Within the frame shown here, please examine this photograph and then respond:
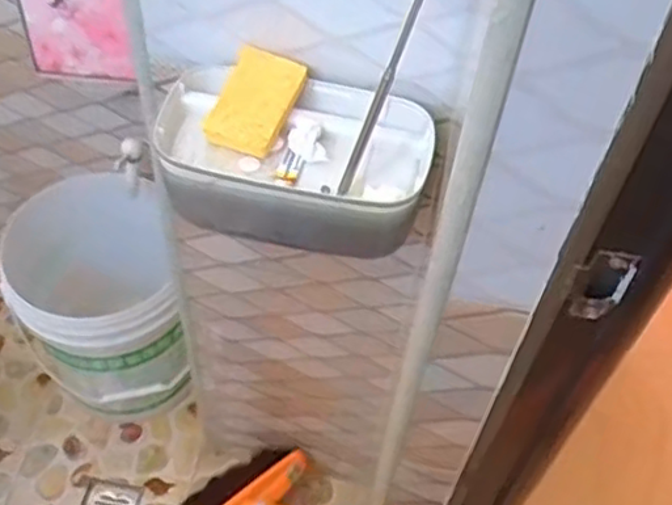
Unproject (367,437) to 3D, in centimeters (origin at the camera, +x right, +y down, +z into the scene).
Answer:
(5.0, 29.6, 126.0)

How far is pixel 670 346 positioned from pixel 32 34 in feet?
4.140

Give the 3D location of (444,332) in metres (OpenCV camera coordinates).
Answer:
(0.087, 0.064, 0.630)

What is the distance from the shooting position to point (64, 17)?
1004 mm

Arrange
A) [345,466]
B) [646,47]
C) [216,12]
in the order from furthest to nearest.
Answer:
[345,466] > [216,12] > [646,47]

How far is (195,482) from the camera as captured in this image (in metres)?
1.373

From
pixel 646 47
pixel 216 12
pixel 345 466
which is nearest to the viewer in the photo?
pixel 646 47

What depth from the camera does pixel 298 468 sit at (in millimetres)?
1268

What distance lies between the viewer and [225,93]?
2.231ft

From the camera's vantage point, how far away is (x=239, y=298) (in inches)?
40.40

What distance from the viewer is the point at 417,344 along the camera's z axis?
66.0 cm

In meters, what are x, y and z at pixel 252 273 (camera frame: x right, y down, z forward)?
(-0.104, 0.026, 0.982)

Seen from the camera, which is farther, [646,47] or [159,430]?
[159,430]

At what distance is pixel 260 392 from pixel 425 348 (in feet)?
1.977

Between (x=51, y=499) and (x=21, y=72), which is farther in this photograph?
(x=51, y=499)

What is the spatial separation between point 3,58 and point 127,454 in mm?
700

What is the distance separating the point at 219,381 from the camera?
122.1 centimetres

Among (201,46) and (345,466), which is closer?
(201,46)

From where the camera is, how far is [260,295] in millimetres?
1011

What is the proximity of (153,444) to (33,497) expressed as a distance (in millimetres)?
216

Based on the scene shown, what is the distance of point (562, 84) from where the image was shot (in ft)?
1.398

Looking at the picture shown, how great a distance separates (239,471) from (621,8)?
107.7 centimetres

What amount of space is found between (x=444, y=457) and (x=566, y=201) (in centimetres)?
38.4
